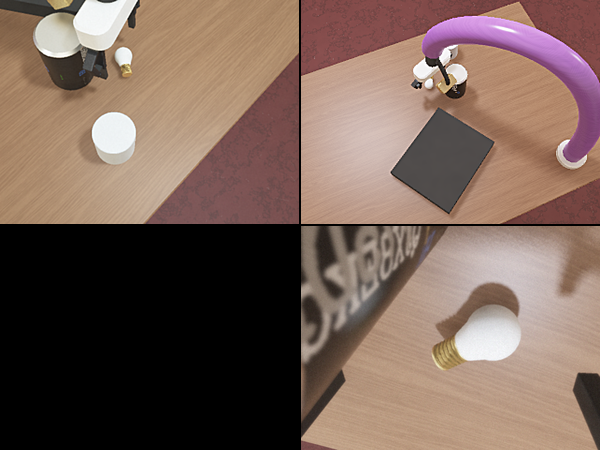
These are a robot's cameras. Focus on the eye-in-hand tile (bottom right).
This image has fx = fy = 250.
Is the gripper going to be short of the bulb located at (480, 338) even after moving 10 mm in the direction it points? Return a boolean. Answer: true
